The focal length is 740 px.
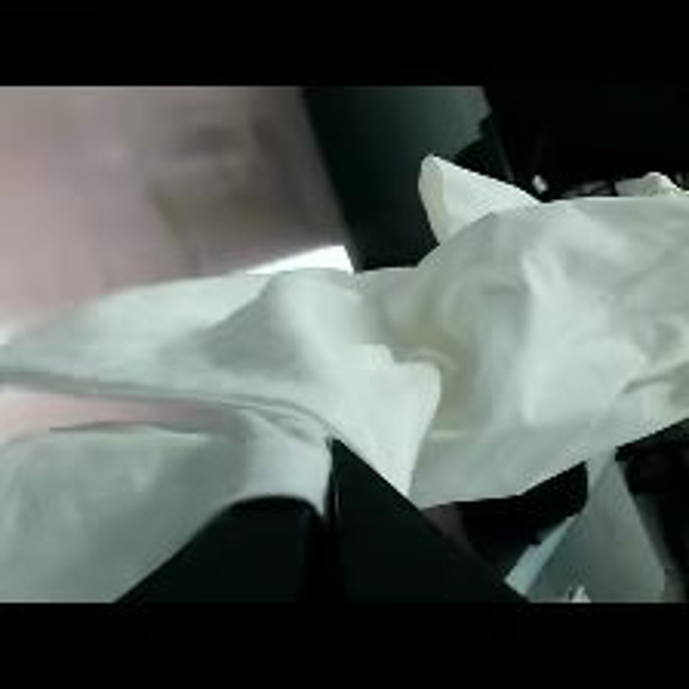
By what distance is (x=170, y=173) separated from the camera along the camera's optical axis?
1.999 feet

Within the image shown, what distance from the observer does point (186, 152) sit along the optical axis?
0.628 m

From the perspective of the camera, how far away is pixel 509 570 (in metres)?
0.878

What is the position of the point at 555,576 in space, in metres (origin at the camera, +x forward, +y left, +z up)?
(0.961, -0.304, -0.287)

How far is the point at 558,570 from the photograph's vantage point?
0.974 meters

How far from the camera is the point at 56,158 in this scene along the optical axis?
1.711 feet

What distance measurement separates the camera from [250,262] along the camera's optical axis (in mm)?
664

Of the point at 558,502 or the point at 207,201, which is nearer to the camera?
the point at 207,201

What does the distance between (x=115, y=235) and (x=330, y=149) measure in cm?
32.7

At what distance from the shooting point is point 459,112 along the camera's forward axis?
1.081 metres

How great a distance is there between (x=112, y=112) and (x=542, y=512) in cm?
67.6

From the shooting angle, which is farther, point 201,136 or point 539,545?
point 539,545

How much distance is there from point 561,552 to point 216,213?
667 mm

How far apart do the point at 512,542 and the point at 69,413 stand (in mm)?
611

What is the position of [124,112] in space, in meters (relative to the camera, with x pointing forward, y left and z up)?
(0.581, 0.155, 0.193)

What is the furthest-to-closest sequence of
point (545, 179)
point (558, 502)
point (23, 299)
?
point (545, 179) → point (558, 502) → point (23, 299)

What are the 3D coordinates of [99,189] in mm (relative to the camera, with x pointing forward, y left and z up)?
(546, 164, 124)

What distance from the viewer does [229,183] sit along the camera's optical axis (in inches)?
26.07

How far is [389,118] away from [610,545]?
0.717 metres

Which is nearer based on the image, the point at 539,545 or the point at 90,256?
the point at 90,256

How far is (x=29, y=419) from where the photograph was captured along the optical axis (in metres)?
0.454

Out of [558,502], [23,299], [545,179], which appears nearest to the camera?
[23,299]

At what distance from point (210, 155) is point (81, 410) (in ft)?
0.914
